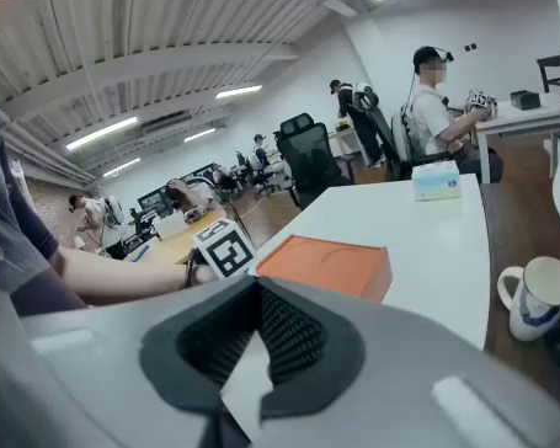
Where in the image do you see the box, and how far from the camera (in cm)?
(328, 264), 36.6 cm

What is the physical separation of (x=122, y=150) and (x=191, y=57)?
10.005ft

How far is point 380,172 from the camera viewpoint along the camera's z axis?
8.374 ft

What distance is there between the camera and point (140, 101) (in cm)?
248.0

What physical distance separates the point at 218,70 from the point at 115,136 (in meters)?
2.811

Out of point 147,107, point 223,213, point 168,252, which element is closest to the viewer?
point 168,252

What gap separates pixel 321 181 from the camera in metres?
1.732

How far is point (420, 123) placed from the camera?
985 millimetres

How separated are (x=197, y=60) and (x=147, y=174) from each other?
3.069m

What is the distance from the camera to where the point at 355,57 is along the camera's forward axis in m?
2.566

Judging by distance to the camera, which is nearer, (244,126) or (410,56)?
(410,56)

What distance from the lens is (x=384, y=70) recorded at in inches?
92.77

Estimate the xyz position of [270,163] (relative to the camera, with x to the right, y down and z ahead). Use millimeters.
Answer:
(-206, -1327, 3898)

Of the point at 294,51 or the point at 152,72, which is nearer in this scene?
the point at 152,72

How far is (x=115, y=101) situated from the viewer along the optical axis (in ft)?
6.619

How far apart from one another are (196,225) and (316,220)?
3.412ft

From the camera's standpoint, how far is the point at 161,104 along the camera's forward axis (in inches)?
113.68

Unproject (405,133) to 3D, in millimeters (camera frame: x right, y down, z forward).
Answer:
(917, -606, 1104)
